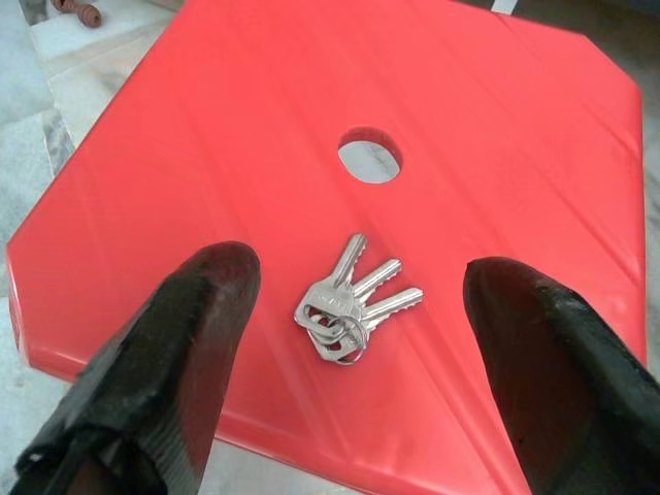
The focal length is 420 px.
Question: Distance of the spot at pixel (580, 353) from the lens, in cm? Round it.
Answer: About 6 cm

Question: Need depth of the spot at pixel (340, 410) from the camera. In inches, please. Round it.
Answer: About 6 in

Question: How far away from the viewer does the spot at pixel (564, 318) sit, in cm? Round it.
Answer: About 7 cm

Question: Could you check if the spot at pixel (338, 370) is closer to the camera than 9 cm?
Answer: No

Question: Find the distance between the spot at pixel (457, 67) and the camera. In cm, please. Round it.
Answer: About 23 cm

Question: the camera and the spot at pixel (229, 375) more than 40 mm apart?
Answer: Yes

